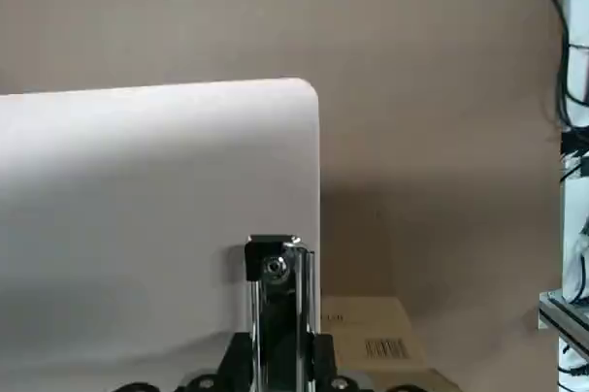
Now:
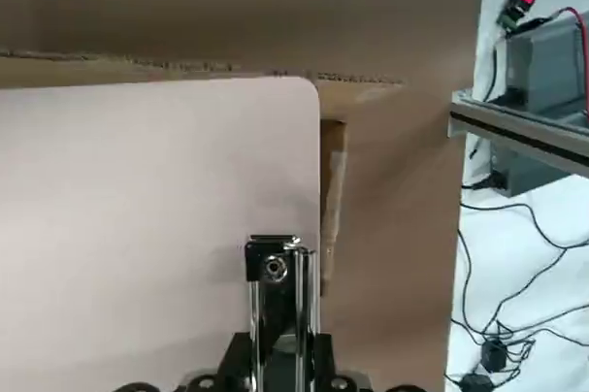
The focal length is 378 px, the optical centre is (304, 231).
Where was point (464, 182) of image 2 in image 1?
[560, 365]
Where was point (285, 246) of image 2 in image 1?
moved
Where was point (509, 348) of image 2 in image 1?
out of view
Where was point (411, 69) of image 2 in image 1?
[498, 277]
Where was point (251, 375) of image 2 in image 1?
moved
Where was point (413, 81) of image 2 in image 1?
[500, 285]
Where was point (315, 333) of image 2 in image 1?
on the gripper
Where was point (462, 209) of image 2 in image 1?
[561, 389]
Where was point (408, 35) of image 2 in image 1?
[492, 252]
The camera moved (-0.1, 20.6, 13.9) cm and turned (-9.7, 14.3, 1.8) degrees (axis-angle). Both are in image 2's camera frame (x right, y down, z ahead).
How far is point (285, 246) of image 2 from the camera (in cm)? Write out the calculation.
In image 1: it moved, so can't triangulate
Estimated depth ≈ 14.2 cm
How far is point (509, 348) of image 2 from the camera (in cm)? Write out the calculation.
In image 1: out of view, so can't triangulate
Estimated depth ≈ 98.2 cm
